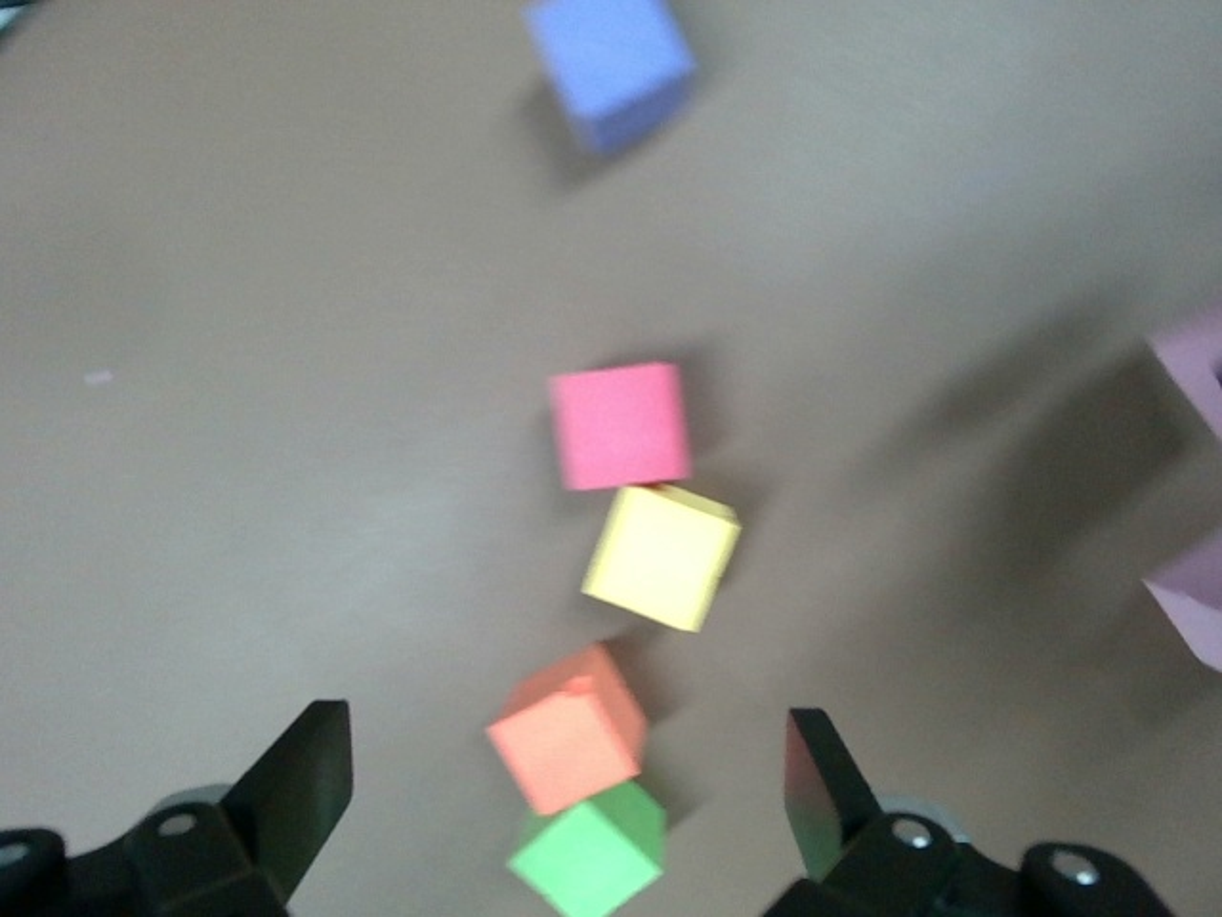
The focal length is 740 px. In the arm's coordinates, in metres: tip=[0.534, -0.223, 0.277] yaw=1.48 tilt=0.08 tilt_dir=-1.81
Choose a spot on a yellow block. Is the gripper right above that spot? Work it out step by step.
Yellow block: pixel (669, 539)
Going straight down, the gripper lands at: (632, 551)
Gap right in the image ≈ 0.020 m
Gap up in the image ≈ 0.006 m
Image right, in the arm's axes = (cos(yaw), sin(yaw)) = (cos(1.48), sin(1.48)) = (0.091, 0.996)
Image up, in the arm's axes = (-sin(yaw), cos(yaw)) = (-0.996, 0.091)
Move = gap right * image right + gap up * image up = 0.020 * (0.091, 0.996) + 0.006 * (-0.996, 0.091) = (-0.004, 0.020) m
Goal = tip + move = (0.534, -0.223) + (-0.004, 0.020) = (0.530, -0.203) m
Distance to move = sqrt((-0.004)^2 + 0.020^2) = 0.02040 m
Lined up (within 0.02 m)? 0.02040 >= 0.02, so no
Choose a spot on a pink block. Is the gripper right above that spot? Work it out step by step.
Pink block: pixel (621, 430)
Going straight down, the gripper lands at: (632, 551)
Gap right in the image ≈ -0.004 m
Gap up in the image ≈ 0.063 m
Image right, in the arm's axes = (cos(yaw), sin(yaw)) = (cos(1.48), sin(1.48)) = (0.091, 0.996)
Image up, in the arm's axes = (-sin(yaw), cos(yaw)) = (-0.996, 0.091)
Move = gap right * image right + gap up * image up = -0.004 * (0.091, 0.996) + 0.063 * (-0.996, 0.091) = (-0.063, 0.002) m
Goal = tip + move = (0.534, -0.223) + (-0.063, 0.002) = (0.471, -0.221) m
Distance to move = sqrt((-0.063)^2 + 0.002^2) = 0.063 m
Lined up (within 0.02 m)? 0.063 >= 0.02, so no
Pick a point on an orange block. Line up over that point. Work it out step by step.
Orange block: pixel (566, 734)
Going straight down, the gripper lands at: (632, 551)
Gap right in the image ≈ -0.037 m
Gap up in the image ≈ -0.101 m
Image right, in the arm's axes = (cos(yaw), sin(yaw)) = (cos(1.48), sin(1.48)) = (0.091, 0.996)
Image up, in the arm's axes = (-sin(yaw), cos(yaw)) = (-0.996, 0.091)
Move = gap right * image right + gap up * image up = -0.037 * (0.091, 0.996) + (-0.101) * (-0.996, 0.091) = (0.097, -0.046) m
Goal = tip + move = (0.534, -0.223) + (0.097, -0.046) = (0.631, -0.269) m
Distance to move = sqrt(0.097^2 + (-0.046)^2) = 0.107 m
Lined up before the move (within 0.02 m)? 0.107 >= 0.02, so no
